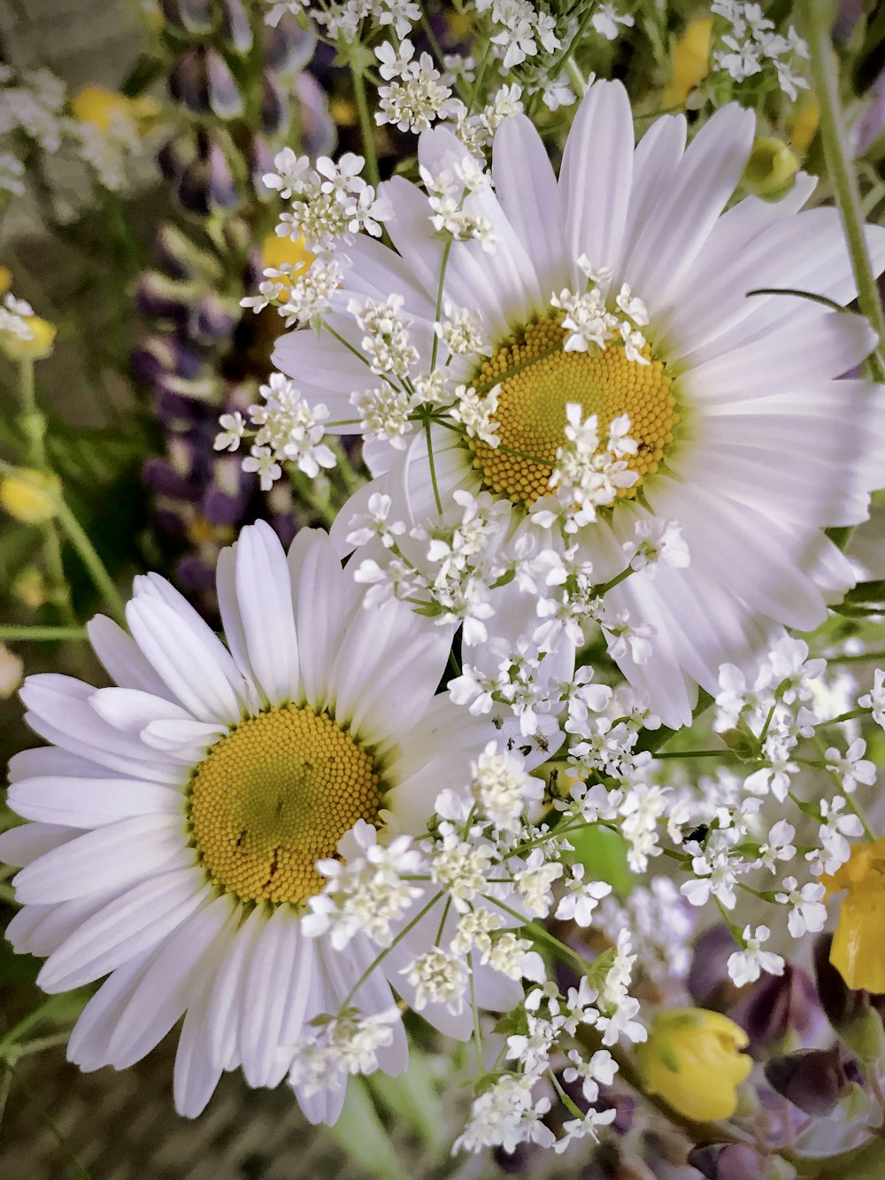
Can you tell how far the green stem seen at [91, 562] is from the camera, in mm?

About 130 mm.

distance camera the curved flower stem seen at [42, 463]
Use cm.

About 12.9 cm.

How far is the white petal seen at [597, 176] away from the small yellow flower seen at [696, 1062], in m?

About 0.088 m.

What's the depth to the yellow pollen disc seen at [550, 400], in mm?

About 121 mm.

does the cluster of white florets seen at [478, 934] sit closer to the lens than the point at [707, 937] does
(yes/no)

Yes.

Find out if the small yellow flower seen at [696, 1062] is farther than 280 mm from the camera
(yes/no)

No.

